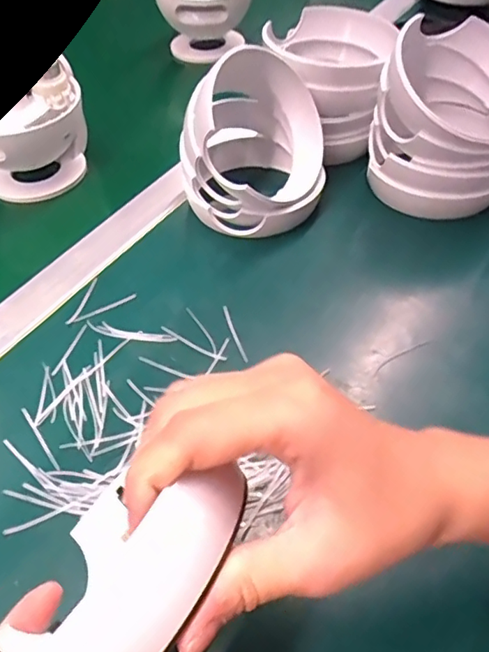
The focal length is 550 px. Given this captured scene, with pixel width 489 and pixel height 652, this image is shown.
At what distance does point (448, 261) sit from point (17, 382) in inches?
12.75

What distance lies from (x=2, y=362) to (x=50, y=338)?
0.116 feet

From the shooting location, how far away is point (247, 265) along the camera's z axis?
1.379ft

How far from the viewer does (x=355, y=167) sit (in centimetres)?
49.5

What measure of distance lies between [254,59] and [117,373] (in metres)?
0.270

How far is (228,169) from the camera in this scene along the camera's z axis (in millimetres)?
515

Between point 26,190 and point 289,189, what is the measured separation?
0.245 m

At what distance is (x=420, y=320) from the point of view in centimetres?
38.2

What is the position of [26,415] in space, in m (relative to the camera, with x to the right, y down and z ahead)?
(-0.135, 0.055, 0.332)

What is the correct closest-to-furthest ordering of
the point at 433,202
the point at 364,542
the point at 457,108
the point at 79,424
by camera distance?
the point at 364,542 < the point at 79,424 < the point at 433,202 < the point at 457,108

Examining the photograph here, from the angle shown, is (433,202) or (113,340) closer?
(113,340)

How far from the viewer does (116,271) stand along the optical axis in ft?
1.364

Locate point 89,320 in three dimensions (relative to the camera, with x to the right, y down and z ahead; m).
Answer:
(-0.111, -0.004, 0.386)

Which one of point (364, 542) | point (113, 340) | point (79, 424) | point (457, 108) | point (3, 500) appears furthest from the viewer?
point (457, 108)

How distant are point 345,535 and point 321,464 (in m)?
0.023

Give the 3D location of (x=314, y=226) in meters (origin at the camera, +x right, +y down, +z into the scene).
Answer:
(0.058, -0.082, 0.455)

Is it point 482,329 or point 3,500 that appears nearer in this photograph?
point 3,500

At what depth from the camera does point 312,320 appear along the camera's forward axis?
1.275 feet

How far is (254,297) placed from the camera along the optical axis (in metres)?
0.399

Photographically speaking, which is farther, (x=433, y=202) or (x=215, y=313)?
(x=433, y=202)

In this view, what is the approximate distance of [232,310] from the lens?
1.280 feet

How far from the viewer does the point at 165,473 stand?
156 mm

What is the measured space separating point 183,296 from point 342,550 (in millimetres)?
265
